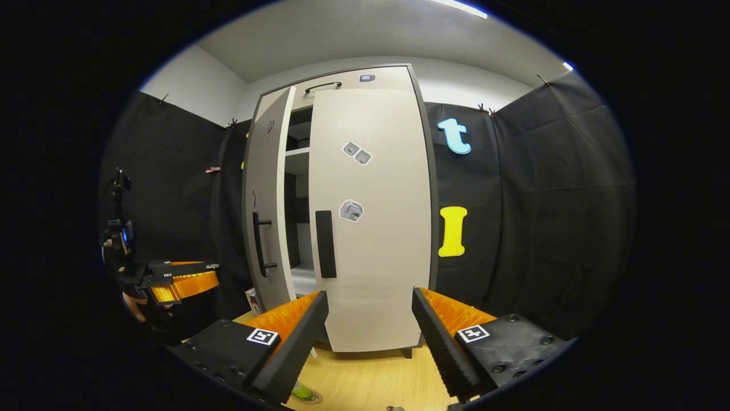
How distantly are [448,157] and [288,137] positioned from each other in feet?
2.841

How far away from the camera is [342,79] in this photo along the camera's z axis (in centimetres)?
43.6

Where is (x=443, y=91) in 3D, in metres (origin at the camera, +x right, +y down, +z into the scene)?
(0.583, -1.017, 1.007)

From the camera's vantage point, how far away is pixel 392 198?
39.3cm

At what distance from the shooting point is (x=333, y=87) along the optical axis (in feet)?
1.443

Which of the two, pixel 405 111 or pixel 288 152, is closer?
pixel 405 111

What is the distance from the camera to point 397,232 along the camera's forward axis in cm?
39.3

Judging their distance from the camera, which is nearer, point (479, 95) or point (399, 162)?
point (399, 162)

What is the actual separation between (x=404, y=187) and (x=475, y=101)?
1265 mm

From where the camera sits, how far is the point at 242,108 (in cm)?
111.9

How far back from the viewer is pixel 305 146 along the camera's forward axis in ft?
2.533

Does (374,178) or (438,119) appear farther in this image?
(438,119)

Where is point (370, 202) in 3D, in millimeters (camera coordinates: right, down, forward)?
(9, -17, 389)

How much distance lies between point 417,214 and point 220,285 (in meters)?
0.993

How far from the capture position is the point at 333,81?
440 mm

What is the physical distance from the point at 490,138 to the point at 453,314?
1.244 m

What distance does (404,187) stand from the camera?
39.4 cm
